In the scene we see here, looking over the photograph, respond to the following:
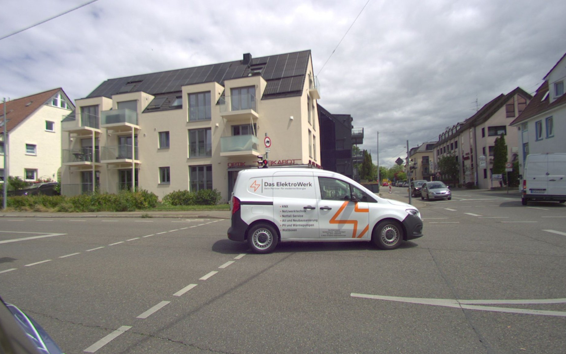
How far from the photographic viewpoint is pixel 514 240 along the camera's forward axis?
672cm

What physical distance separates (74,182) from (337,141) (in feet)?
92.4

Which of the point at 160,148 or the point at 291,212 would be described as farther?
the point at 160,148

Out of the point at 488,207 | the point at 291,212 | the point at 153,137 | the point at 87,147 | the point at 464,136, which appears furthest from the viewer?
the point at 464,136

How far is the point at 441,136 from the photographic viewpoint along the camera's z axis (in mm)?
69625

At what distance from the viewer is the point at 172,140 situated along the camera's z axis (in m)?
23.7

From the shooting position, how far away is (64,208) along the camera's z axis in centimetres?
2024

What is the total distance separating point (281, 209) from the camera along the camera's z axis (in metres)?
6.32

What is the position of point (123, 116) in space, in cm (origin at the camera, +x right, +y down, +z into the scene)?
(-1234, -453, 2328)

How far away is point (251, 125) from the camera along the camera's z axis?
21.2 meters

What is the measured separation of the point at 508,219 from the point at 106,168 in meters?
25.8

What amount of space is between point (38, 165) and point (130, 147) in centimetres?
2045

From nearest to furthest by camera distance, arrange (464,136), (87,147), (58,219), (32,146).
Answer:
(58,219), (87,147), (32,146), (464,136)

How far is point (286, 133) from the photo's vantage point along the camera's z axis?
847 inches

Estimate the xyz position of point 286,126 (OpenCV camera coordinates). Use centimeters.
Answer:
(25, -344, 2153)

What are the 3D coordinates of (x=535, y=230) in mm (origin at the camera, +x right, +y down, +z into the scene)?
(6334, 1308, 7800)

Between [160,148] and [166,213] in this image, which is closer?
[166,213]

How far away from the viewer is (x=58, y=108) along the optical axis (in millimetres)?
37565

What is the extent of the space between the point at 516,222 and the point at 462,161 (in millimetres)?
52504

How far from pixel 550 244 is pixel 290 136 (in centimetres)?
1643

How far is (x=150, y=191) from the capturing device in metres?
24.0

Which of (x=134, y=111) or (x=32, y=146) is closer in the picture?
(x=134, y=111)

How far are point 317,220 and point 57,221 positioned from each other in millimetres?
15320
